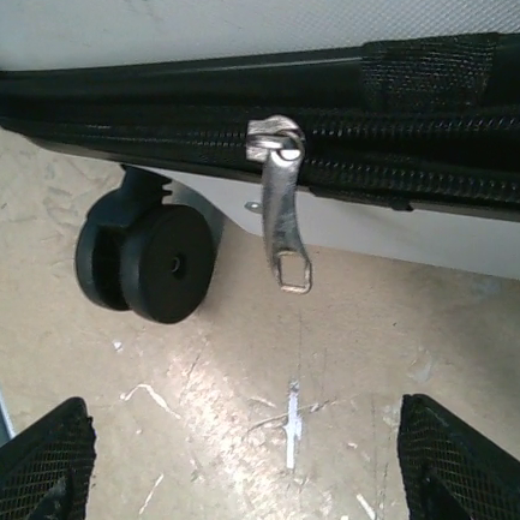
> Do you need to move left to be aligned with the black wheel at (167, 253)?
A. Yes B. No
A
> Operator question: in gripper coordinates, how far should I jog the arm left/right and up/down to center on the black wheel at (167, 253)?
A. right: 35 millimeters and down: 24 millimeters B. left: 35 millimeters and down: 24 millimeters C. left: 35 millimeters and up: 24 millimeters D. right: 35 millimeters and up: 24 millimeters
B
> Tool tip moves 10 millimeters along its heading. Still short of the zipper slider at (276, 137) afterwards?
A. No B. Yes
B
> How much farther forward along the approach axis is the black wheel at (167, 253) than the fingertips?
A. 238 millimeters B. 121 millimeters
B
